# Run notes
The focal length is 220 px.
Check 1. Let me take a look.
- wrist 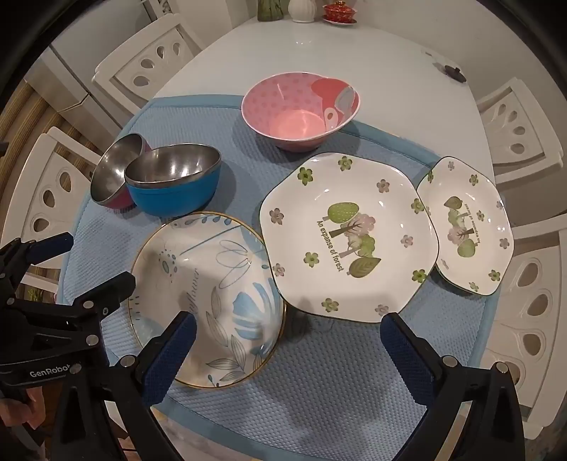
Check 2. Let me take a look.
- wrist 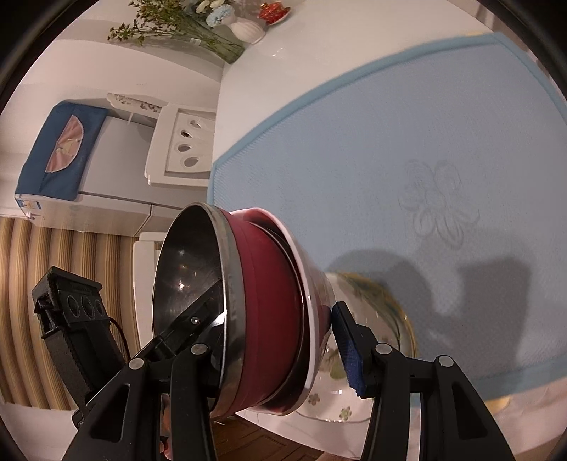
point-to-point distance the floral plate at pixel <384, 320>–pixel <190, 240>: 0.18 m
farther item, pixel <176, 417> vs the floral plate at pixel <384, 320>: The floral plate at pixel <384, 320>
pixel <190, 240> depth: 0.14 m
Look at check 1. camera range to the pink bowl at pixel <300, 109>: 0.28 m
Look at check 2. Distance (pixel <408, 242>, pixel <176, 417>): 0.25 m
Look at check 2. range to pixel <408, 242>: 0.22 m
